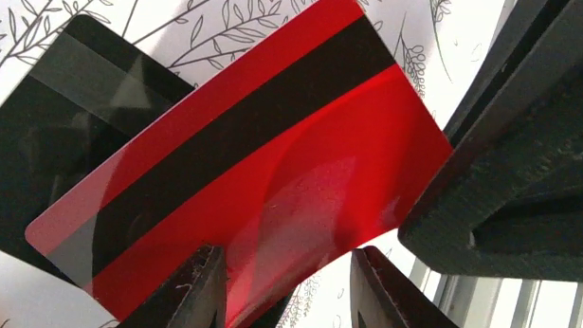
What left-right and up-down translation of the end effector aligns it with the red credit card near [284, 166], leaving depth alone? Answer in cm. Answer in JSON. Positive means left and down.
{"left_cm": 0.1, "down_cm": -2.5}
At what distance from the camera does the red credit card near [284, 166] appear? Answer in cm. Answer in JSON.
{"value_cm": 8.8}
